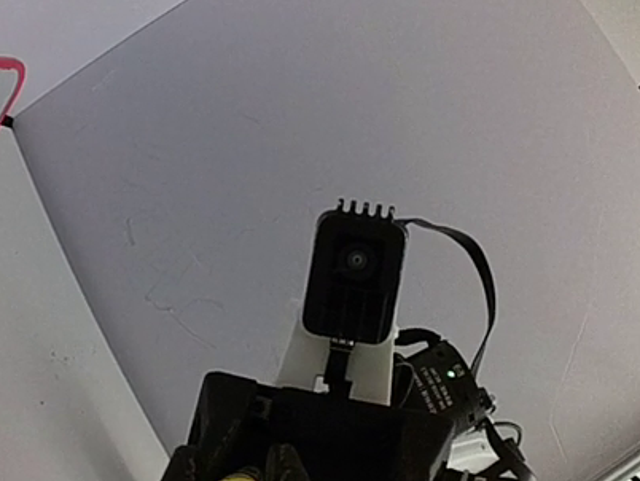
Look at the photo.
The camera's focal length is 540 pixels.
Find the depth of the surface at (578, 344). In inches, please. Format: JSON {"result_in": 30.5}
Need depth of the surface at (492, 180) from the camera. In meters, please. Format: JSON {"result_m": 0.803}
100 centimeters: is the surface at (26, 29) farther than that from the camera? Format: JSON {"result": false}
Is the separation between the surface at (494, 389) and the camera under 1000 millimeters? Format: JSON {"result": true}
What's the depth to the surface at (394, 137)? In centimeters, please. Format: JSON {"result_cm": 82.2}
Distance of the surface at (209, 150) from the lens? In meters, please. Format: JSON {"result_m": 0.848}
